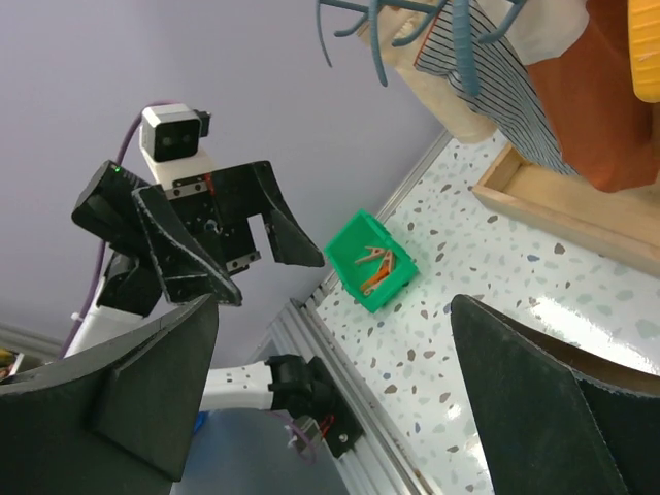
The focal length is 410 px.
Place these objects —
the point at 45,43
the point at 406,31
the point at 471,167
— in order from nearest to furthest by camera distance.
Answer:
the point at 406,31 < the point at 45,43 < the point at 471,167

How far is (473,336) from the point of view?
0.126 metres

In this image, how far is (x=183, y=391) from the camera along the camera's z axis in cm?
11.5

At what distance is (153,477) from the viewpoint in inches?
3.80

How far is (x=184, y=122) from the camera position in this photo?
13.22 inches

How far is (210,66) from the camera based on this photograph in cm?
69.1

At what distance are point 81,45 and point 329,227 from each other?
1.825 ft

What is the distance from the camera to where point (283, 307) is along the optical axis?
0.983 metres

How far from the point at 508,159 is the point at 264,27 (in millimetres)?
477

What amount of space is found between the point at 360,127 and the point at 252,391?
1.844 feet

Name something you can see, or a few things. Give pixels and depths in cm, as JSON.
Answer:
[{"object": "underwear", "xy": [592, 109], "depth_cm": 33.5}]

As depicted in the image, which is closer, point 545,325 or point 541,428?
point 541,428

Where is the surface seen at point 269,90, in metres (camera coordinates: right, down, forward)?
(-0.127, -0.303, 0.748)

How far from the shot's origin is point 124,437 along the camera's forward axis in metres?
0.083

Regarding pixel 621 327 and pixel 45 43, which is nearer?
pixel 621 327

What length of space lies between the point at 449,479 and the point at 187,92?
0.730 meters

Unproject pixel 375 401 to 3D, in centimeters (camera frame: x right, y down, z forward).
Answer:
(6.4, 25.2, 69.0)

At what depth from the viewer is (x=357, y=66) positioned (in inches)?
31.35
